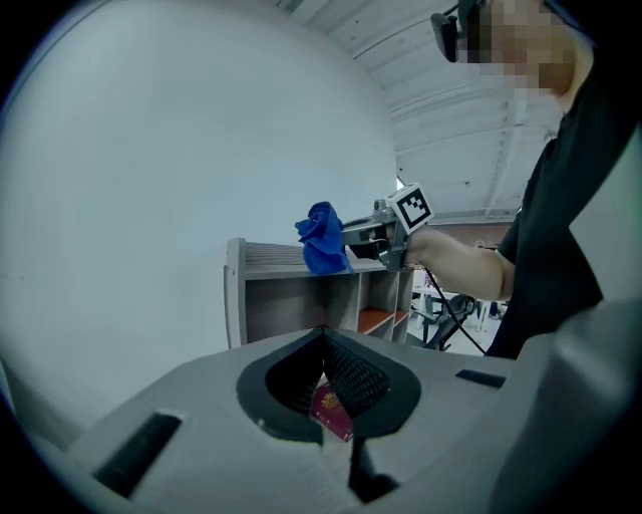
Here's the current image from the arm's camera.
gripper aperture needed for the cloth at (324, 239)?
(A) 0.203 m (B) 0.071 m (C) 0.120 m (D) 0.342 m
(B)
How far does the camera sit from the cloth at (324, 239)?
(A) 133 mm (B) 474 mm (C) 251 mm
(C)
